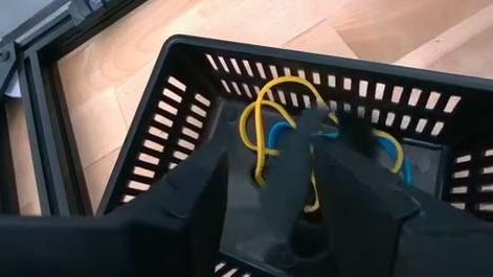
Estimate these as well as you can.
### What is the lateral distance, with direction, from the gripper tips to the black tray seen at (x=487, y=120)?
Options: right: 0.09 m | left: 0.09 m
right: 0.09 m

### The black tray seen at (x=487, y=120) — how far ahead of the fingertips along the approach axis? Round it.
0.02 m

